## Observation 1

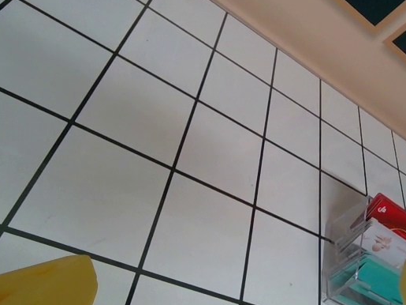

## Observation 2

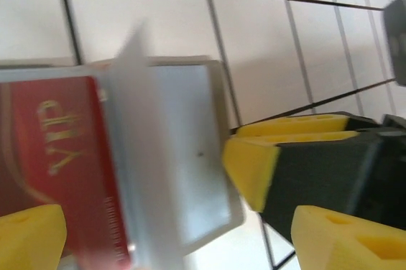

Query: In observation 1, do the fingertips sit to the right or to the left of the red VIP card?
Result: left
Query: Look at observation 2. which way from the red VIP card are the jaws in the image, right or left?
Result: right
